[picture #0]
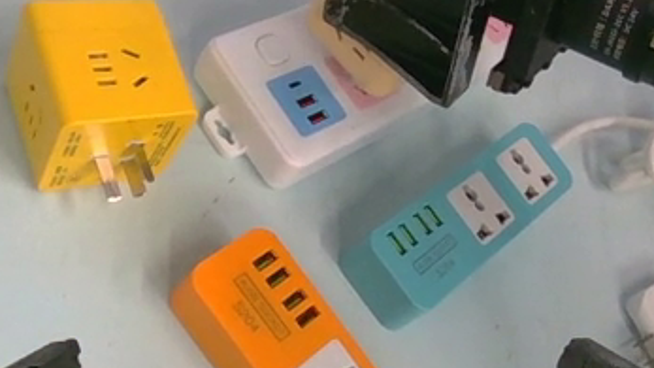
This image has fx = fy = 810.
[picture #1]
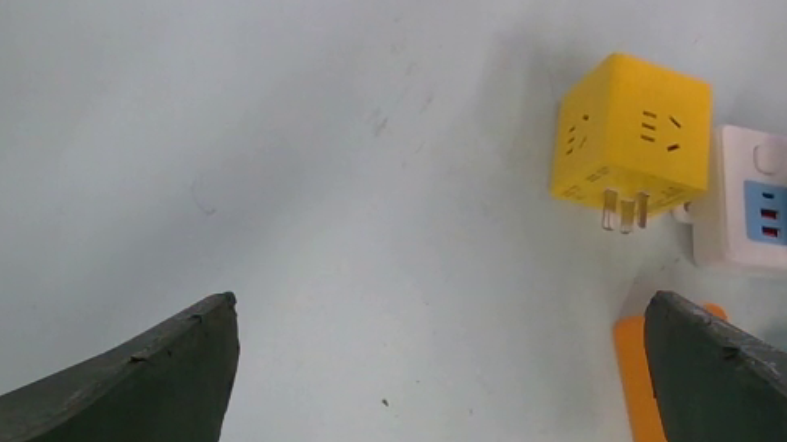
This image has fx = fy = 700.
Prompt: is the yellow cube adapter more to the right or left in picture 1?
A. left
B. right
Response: B

